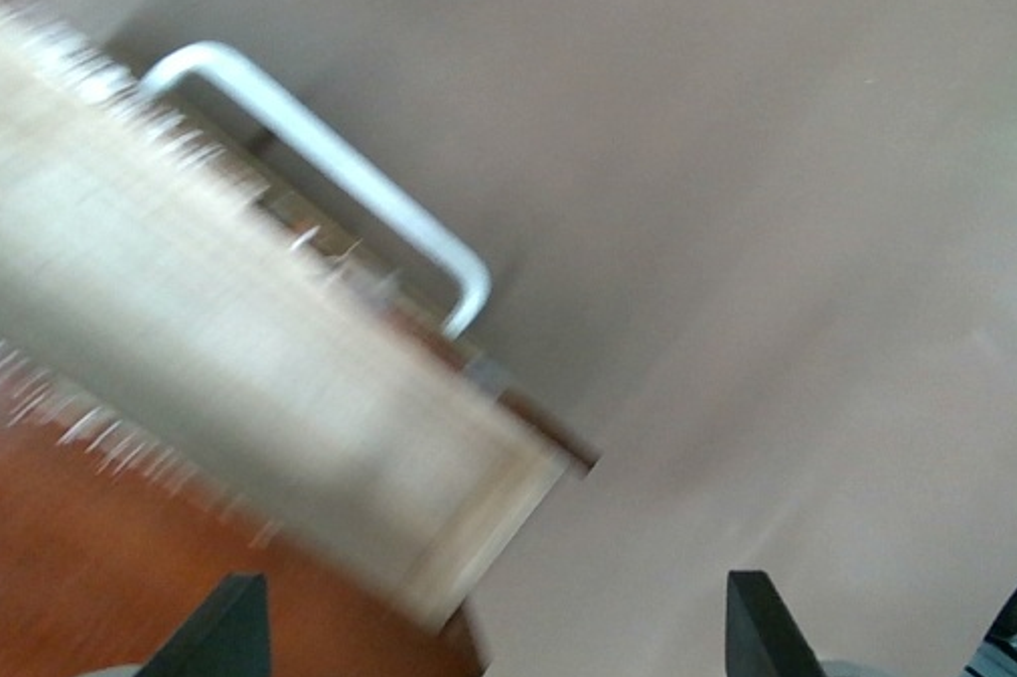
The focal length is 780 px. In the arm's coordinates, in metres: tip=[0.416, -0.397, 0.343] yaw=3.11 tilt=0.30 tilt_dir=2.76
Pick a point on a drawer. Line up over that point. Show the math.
Drawer: pixel (202, 319)
Where the gripper would land: (375, 307)
Error right in the image ~ -0.087 m
Error up in the image ~ 0.020 m
Image right, in the arm's axes = (cos(yaw), sin(yaw)) = (cos(3.11), sin(3.11)) = (-1.000, 0.032)
Image up, in the arm's axes = (-sin(yaw), cos(yaw)) = (-0.032, -1.000)
Move = error right * image right + error up * image up = -0.087 * (-1.000, 0.032) + 0.020 * (-0.032, -1.000) = (0.086, -0.023) m
Goal = tip + move = (0.416, -0.397) + (0.086, -0.023) = (0.502, -0.420) m
Distance to move = sqrt(0.086**2 + (-0.023)**2) = 0.089 m
Lined up to begin with (within 0.02 m)? 0.089 >= 0.02, so no
